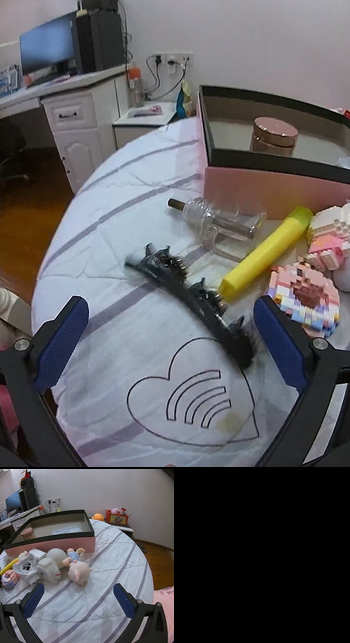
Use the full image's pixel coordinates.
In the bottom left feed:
Relative to the camera, the white elephant at (49, 570) sits at a depth of 12.9 centimeters.
In this image, the depth of the pig doll at (78, 570) is roughly 13.0 centimeters.
The distance from the surface at (53, 538) to the pig doll at (78, 570) is 10.1 centimeters.
Between the copper-lidded jar at (27, 534) and the surface at (111, 598), the lens is nearest to the surface at (111, 598).
The surface at (30, 522) and the surface at (111, 598) sit about 45.5 centimeters from each other.
The surface at (82, 496) sits 106.6 centimeters from the camera.
